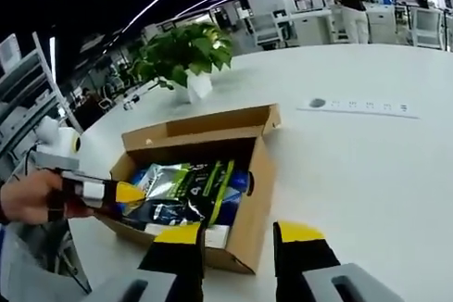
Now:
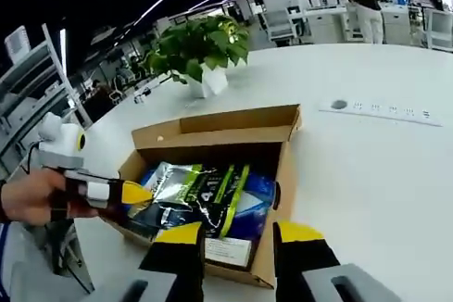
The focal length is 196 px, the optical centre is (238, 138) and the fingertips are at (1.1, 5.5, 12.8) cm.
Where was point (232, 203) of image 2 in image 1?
[219, 195]
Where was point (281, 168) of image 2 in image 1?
[253, 160]
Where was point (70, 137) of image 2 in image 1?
[67, 139]
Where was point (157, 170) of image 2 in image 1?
[149, 171]
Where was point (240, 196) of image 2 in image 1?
[225, 189]
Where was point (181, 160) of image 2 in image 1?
[168, 159]
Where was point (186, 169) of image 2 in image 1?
[175, 169]
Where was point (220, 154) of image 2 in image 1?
[203, 152]
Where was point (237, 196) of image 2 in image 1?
[223, 189]
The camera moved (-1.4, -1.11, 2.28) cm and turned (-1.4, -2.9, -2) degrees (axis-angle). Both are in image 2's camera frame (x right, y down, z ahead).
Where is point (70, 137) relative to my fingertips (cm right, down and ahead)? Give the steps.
Match in image 1: (67, 139)
Lens distortion: too large to triangulate
Depth ≈ 19.9 cm
Right of the camera ≈ -23.4 cm
Down from the camera ≈ -0.1 cm
From the fingertips = (right, down, depth) - fingertips = (-23.4, -0.1, 19.9) - (1.1, 5.5, 12.8) = (-24.5, -5.6, 7.1) cm
Between the fingers? no
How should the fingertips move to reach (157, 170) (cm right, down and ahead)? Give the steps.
Match in image 1: (149, 171)
Lens distortion: small
Without the rotation = (149, 171) rotated by (1.4, 2.9, 2) degrees = (160, 163)
Parallax in y = 163 - 170 = -7 px, too small to triangulate
Depth ≈ 31.8 cm
Right of the camera ≈ -14.0 cm
Down from the camera ≈ 5.7 cm
From the fingertips = (right, down, depth) - fingertips = (-14.0, 5.7, 31.8) - (1.1, 5.5, 12.8) = (-15.1, 0.2, 19.0) cm
Between the fingers? no
